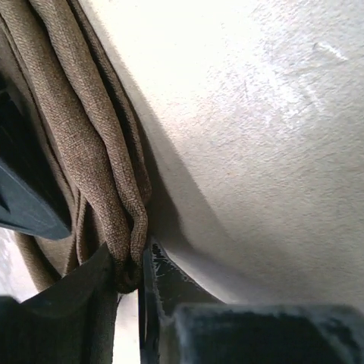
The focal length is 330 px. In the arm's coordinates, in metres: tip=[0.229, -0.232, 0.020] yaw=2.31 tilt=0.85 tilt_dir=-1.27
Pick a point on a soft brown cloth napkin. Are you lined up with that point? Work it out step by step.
Soft brown cloth napkin: at (83, 129)
Going straight down, the gripper lands at: (149, 231)
Offset right in the image ≈ -0.020 m
Offset up in the image ≈ 0.049 m
Image right, in the arm's axes = (cos(yaw), sin(yaw)) = (cos(2.31), sin(2.31)) = (-0.674, 0.739)
Image up, in the arm's axes = (-sin(yaw), cos(yaw)) = (-0.739, -0.674)
Move = offset right × image right + offset up × image up = -0.020 × (-0.674, 0.739) + 0.049 × (-0.739, -0.674) = (-0.023, -0.048) m
Target = tip + move = (0.229, -0.232) + (-0.023, -0.048) = (0.206, -0.280) m
Length of the move = √((-0.023)² + (-0.048)²) = 0.053 m
Lined up (within 0.02 m)? 0.053 ≥ 0.02, so no
